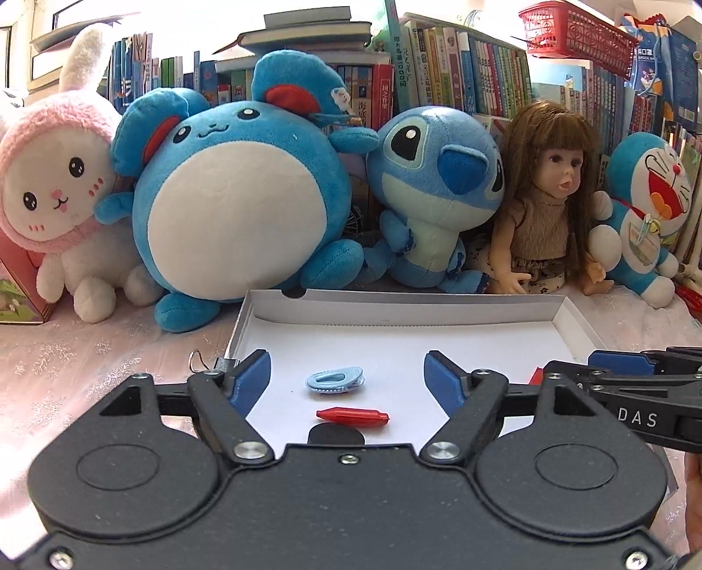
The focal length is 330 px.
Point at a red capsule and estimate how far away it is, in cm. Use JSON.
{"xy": [347, 416], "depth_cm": 18.9}
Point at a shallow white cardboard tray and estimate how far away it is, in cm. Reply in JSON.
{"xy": [384, 333], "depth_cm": 26.8}
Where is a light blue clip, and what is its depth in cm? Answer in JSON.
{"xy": [340, 380], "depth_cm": 21.3}
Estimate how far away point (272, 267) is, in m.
0.255
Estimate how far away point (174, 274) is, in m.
0.238
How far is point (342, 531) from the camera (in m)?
0.039
